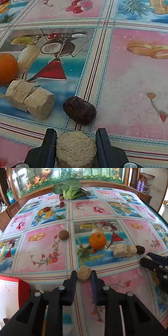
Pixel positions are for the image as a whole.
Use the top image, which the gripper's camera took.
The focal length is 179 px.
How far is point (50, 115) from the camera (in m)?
0.15
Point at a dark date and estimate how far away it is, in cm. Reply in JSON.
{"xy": [79, 109], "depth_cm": 13.0}
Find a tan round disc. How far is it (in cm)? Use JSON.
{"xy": [76, 151], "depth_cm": 10.7}
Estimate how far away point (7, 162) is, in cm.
12.8
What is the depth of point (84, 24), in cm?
21.7
